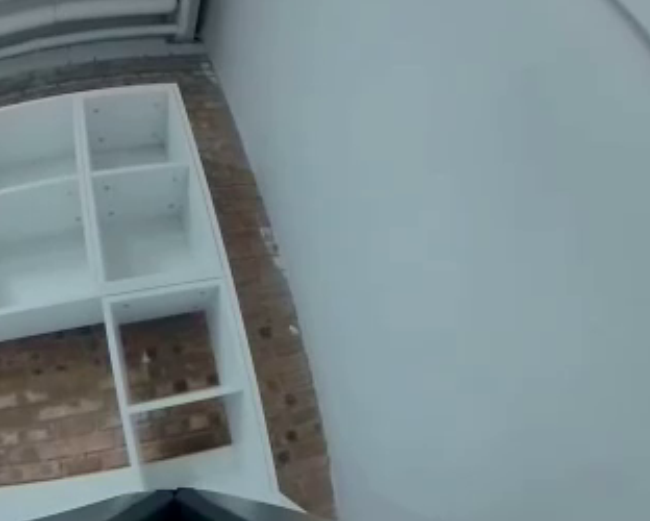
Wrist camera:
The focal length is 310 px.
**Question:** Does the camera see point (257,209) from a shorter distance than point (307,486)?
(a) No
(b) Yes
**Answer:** a

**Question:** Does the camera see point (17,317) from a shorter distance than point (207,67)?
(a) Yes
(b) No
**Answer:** a

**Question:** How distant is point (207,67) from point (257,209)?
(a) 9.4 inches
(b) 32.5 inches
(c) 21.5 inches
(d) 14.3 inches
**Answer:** b

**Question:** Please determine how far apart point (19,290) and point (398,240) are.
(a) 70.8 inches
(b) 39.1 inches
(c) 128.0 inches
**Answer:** b

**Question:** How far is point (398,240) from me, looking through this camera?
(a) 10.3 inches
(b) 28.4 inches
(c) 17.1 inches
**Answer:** b

